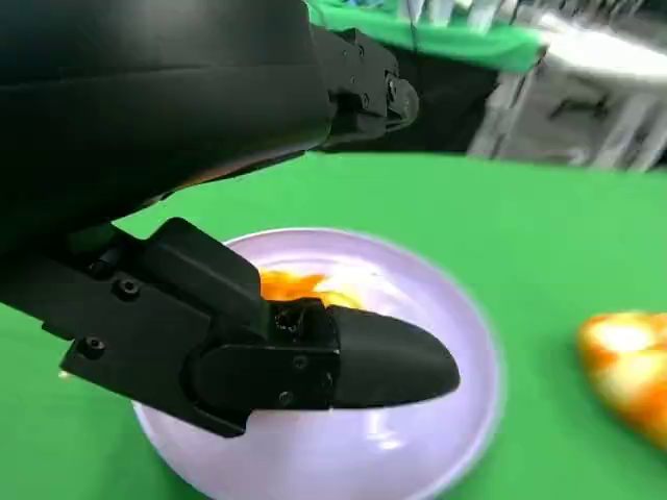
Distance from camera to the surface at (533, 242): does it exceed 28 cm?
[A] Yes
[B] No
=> [A] Yes
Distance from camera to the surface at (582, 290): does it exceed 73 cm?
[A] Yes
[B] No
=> [B] No
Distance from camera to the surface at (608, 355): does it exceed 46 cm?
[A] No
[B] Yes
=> [A] No
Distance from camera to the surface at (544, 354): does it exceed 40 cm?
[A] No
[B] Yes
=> [A] No
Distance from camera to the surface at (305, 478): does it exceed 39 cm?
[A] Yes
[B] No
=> [B] No
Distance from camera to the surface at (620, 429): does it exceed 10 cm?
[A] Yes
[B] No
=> [A] Yes
